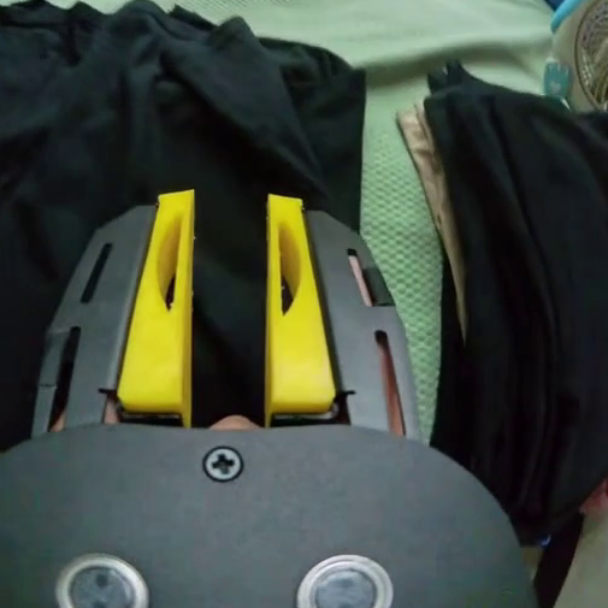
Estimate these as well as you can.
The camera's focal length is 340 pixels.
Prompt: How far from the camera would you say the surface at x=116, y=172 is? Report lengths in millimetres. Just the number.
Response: 177

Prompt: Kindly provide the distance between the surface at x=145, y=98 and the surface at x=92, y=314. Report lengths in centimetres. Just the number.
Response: 19.4

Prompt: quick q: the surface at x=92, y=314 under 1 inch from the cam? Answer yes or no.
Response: no

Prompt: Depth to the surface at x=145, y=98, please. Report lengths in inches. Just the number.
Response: 7.2

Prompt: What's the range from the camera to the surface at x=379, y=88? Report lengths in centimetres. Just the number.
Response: 27.0

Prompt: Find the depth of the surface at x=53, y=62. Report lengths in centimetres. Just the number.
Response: 18.6

